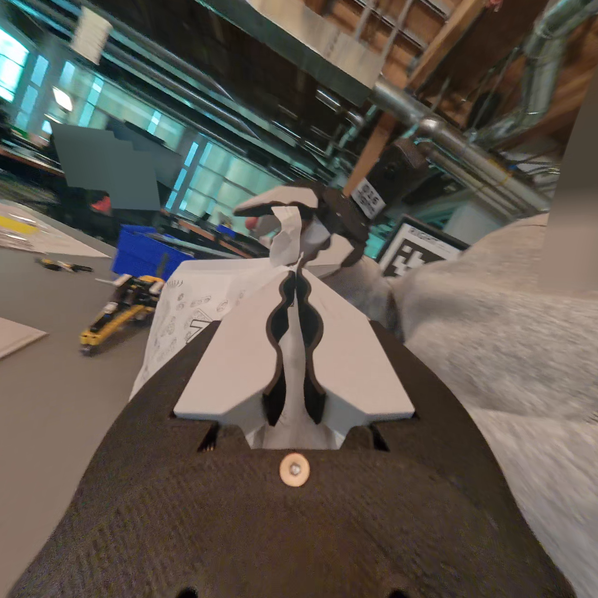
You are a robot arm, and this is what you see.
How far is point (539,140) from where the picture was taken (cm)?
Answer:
274.9 centimetres
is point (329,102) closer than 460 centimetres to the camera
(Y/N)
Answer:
Y
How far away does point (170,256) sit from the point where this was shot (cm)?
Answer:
54.5 centimetres
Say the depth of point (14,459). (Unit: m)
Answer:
0.162 metres
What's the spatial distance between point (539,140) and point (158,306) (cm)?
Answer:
413.4 centimetres
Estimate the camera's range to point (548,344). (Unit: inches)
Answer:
6.1 inches
